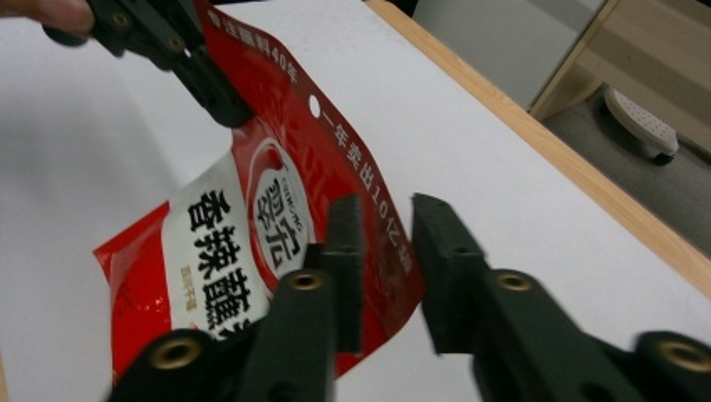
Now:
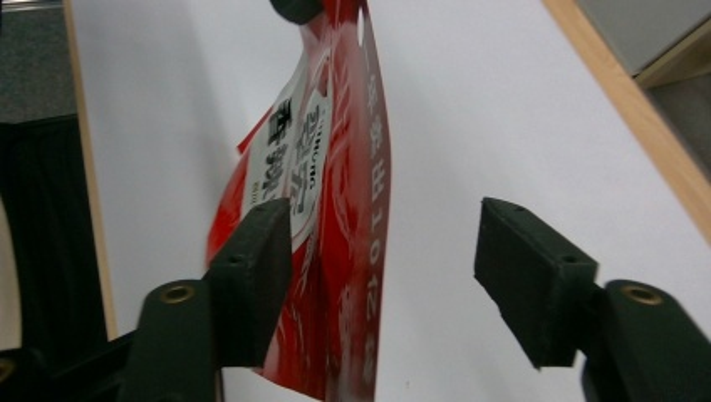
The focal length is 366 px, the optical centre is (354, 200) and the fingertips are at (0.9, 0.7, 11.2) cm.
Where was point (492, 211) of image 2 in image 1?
[416, 207]
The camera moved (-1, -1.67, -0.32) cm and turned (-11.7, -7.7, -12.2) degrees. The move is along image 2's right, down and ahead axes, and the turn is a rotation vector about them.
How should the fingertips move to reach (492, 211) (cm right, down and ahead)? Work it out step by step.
In image 1: (416, 207)
Lens distortion: small
With the camera's turn undone = (416, 207) rotated by (11.7, 7.7, 12.2) degrees = (474, 150)
Shift in y = 150 − 211 = -61 px
Pixels from centre = 150 − 200 = -50 px
Depth = (focal length × move down − pixels from centre × move ahead) / shift = (366 × (-1.67) − (-50) × (-0.32)) / (-61) = (-611.22 − 16) / (-61) = -627.22 / (-61) = 10.3 cm
Right of the camera = (x − centre x) × depth / focal length = (492 − 354) × 10.3 / 366 = 3.9 cm
Down from the camera = (y − centre y) × depth / focal length = (211 − 200) × 10.3 / 366 = 0.3 cm
From the fingertips = (right, down, depth) − fingertips = (3.9, 0.3, 10.3) − (0.9, 0.7, 11.2) = (3.0, -0.4, -0.9) cm
If I closed now, would that point be between the fingertips? maybe
